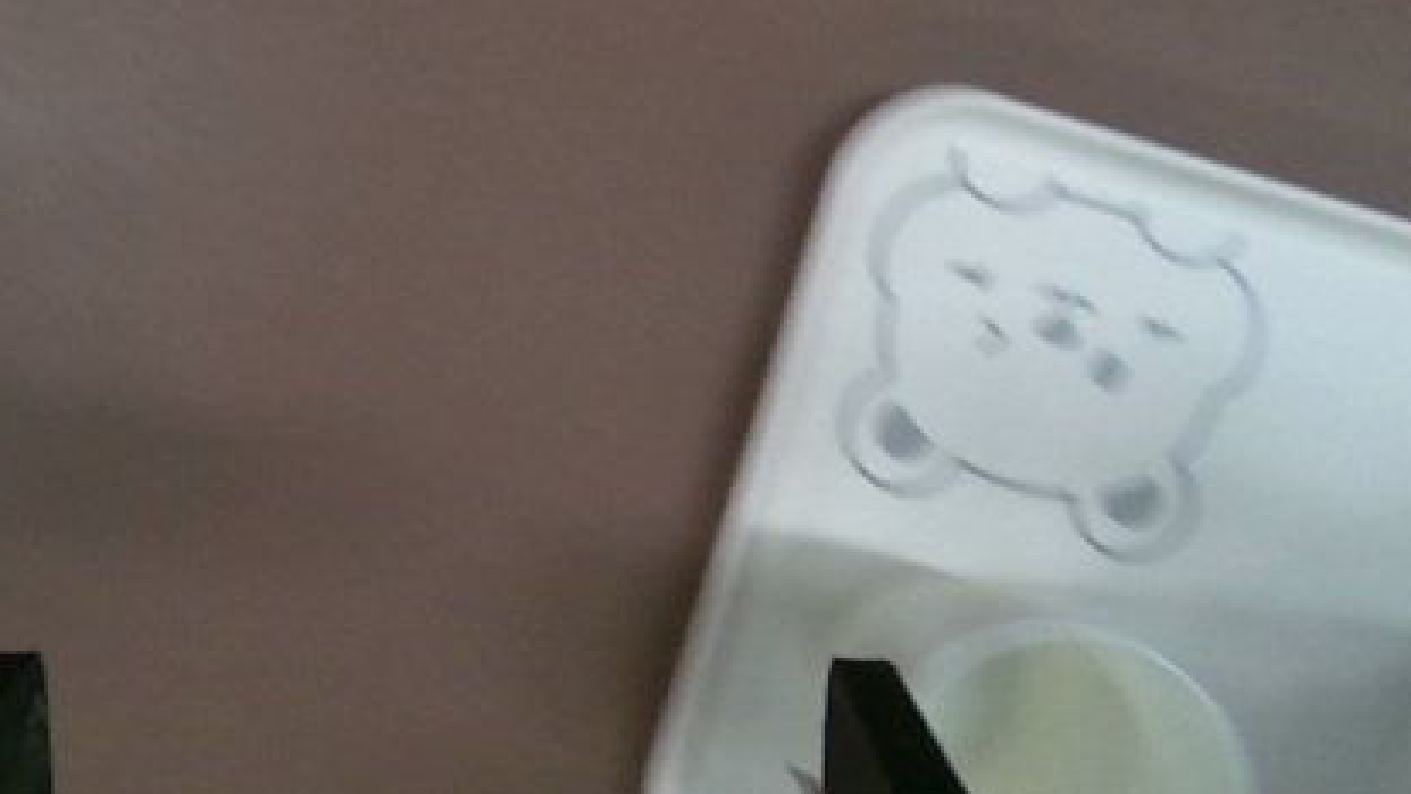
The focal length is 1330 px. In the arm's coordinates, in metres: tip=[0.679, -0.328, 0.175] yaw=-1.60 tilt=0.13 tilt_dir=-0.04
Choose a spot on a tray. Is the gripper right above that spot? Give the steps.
Tray: at (1324, 383)
Going straight down, the gripper lands at: (481, 498)
Error right in the picture ≈ 0.220 m
Error up in the picture ≈ 0.026 m
Picture right, in the arm's axes = (cos(yaw), sin(yaw)) = (cos(-1.60), sin(-1.60)) = (-0.029, -1.000)
Picture up, in the arm's axes = (-sin(yaw), cos(yaw)) = (1.000, -0.029)
Move = error right · picture right + error up · picture up = 0.220 · (-0.029, -1.000) + 0.026 · (1.000, -0.029) = (0.020, -0.221) m
Goal = tip + move = (0.679, -0.328) + (0.020, -0.221) = (0.699, -0.549) m
Distance to move = √(0.020² + (-0.221)²) = 0.222 m
Lined up (within 0.02 m)? 0.222 ≥ 0.02, so no
